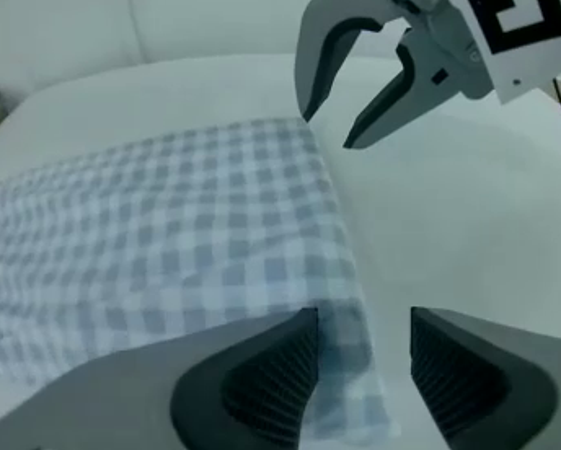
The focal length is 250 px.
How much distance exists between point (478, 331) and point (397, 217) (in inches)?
5.33

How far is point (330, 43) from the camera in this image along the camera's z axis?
12.8cm

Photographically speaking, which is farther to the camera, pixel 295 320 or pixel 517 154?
pixel 517 154

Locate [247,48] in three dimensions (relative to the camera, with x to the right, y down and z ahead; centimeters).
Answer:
(-8.6, -33.4, 42.6)

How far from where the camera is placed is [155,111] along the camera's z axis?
319mm

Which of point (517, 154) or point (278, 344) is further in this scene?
point (517, 154)

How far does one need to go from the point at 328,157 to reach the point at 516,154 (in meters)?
0.247

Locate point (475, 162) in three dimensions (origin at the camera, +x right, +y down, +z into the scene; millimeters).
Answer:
(210, -67, 207)

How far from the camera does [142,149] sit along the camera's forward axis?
0.889 ft

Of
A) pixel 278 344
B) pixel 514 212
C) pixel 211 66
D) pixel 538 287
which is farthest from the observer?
pixel 211 66

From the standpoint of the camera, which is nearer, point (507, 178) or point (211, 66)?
point (507, 178)

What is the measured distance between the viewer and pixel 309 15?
0.387 feet

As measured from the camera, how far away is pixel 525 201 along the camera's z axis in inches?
6.65

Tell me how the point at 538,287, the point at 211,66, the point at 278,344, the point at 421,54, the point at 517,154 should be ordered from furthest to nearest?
the point at 211,66, the point at 517,154, the point at 538,287, the point at 421,54, the point at 278,344

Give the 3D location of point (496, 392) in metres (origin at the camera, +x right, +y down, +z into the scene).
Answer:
(0.050, 0.047, 0.042)

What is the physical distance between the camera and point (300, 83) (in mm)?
160

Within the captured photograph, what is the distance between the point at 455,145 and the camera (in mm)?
225

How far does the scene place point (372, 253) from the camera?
17.4 cm

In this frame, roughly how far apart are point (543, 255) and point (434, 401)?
7.36 inches

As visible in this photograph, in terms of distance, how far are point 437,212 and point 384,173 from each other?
0.064m

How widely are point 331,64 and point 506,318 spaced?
0.732ft

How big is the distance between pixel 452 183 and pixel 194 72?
424 mm

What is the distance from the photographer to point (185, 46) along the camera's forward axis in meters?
0.417
